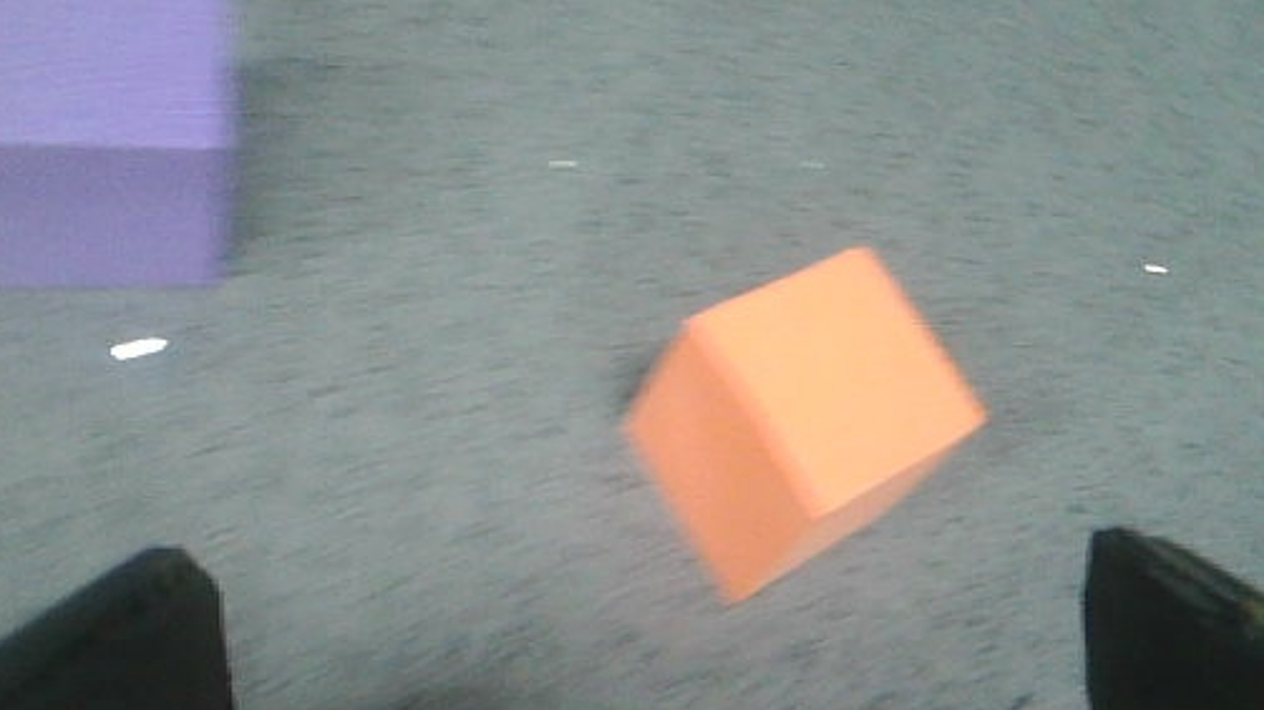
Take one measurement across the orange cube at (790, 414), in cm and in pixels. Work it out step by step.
True size ≈ 8.4 cm
Opposite edges: (663, 492), (929, 329)
Size in pixels = √((929 − 663)² + (492 − 329)²) = 312 px
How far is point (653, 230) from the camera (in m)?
0.396
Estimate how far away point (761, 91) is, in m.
0.443
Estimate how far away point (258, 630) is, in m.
0.295
